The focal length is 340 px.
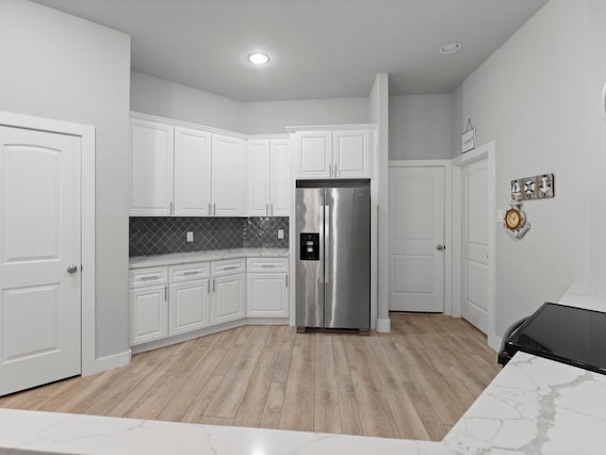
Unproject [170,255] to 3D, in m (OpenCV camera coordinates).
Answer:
(-1.50, 0.32, 3.77)

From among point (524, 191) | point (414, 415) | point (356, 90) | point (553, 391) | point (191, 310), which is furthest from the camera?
point (356, 90)

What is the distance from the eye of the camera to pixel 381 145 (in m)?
3.81

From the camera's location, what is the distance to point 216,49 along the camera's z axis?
321 cm

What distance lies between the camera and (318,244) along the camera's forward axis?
3.76 meters

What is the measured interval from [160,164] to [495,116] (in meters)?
3.38

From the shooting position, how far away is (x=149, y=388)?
8.15 ft

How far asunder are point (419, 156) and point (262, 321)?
293 cm

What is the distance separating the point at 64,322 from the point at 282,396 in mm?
1786

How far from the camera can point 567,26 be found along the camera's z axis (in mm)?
2360

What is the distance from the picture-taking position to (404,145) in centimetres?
451

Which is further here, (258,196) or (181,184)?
(258,196)

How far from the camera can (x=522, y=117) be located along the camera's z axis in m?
2.90

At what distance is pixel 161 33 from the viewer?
9.56ft

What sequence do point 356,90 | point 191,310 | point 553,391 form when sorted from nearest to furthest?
point 553,391, point 191,310, point 356,90

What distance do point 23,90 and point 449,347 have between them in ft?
13.8

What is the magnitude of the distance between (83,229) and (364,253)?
8.80 ft

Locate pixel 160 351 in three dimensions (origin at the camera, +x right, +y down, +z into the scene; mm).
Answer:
(-1396, 1208, 3241)

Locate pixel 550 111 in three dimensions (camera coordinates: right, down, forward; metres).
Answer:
(1.83, -0.86, 2.56)

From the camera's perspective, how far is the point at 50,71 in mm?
2470

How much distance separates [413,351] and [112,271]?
2.84 m

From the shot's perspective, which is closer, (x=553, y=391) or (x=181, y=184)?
(x=553, y=391)

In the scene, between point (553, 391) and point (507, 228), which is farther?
point (507, 228)
